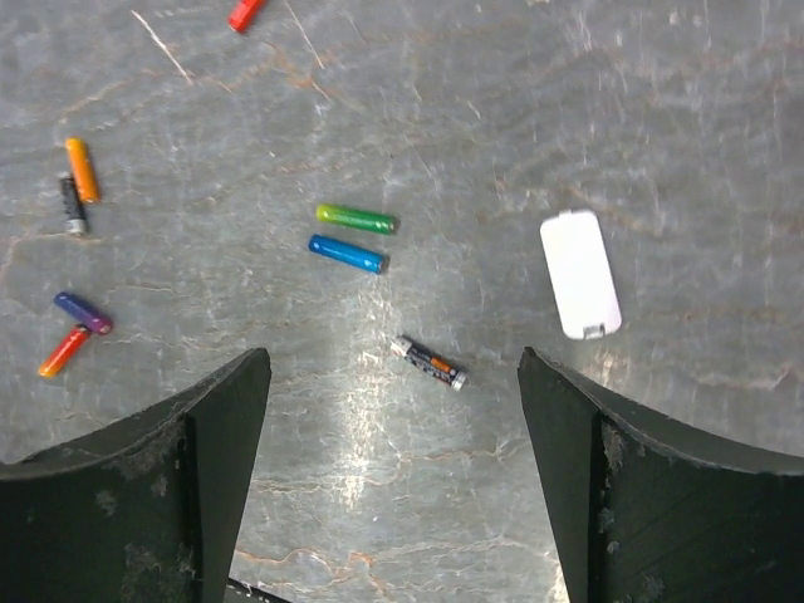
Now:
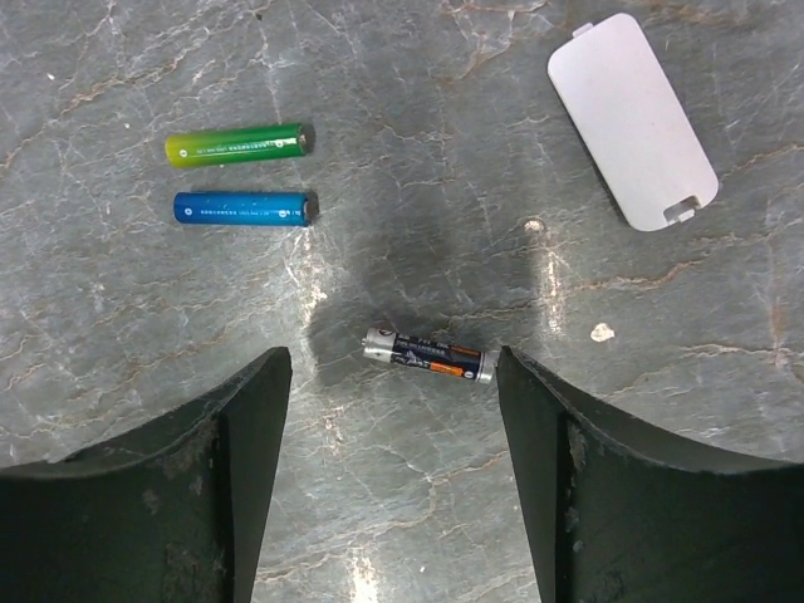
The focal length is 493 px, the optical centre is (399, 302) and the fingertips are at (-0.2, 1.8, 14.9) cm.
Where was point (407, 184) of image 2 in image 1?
[442, 268]
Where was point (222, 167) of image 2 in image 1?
[343, 227]
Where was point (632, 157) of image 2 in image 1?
[573, 292]
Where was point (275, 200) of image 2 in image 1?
[365, 254]
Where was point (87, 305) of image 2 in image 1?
[238, 280]
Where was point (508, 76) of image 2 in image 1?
[517, 226]
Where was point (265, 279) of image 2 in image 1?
[344, 297]
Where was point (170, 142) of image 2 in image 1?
[320, 206]
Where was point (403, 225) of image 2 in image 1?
[433, 291]
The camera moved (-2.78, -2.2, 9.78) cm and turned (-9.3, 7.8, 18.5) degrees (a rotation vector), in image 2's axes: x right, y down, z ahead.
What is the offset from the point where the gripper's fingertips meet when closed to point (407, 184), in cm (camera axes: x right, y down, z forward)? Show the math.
Same point in image 1: (442, 268)
Lens distortion: small
Without the rotation = (442, 268) rotated by (9.3, -7.8, -18.5) degrees = (350, 186)
Shift in x = 350 − 407 = -57 px
Pixels from centre = 350 − 399 = -49 px
Depth = (focal length × move right − pixels from centre × move ahead) ÷ shift = (493 × (-2.78) − (-49) × 9.78) ÷ (-57) = (-1370.54 − (-479.22)) ÷ (-57) = -891.32 ÷ (-57) = 15.6 cm
Right of the camera = (x − centre x) × depth ÷ focal length = (407 − 399) × 15.6 ÷ 493 = 0.3 cm
Down from the camera = (y − centre y) × depth ÷ focal length = (184 − 302) × 15.6 ÷ 493 = -3.7 cm
From the fingertips = (right, down, depth) − fingertips = (0.3, -3.7, 15.6) − (-0.2, 1.8, 14.9) = (0.5, -5.5, 0.7) cm
Would the fingertips close on that exact spot? no
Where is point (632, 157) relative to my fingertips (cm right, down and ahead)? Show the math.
Same point in image 1: (573, 292)
Lens distortion: small
Without the rotation = (573, 292) rotated by (9.3, -7.8, -18.5) degrees = (480, 170)
Shift in x = 480 − 632 = -152 px
Pixels from centre = 480 − 399 = 81 px
Depth = (focal length × move right − pixels from centre × move ahead) ÷ shift = (493 × (-2.78) − 81 × 9.78) ÷ (-152) = (-1370.54 − 792.18) ÷ (-152) = -2162.72 ÷ (-152) = 14.2 cm
Right of the camera = (x − centre x) × depth ÷ focal length = (632 − 399) × 14.2 ÷ 493 = 6.7 cm
Down from the camera = (y − centre y) × depth ÷ focal length = (157 − 302) × 14.2 ÷ 493 = -4.2 cm
From the fingertips = (right, down, depth) − fingertips = (6.7, -4.2, 14.2) − (-0.2, 1.8, 14.9) = (6.9, -6.0, -0.7) cm
Would the fingertips close on that exact spot? no
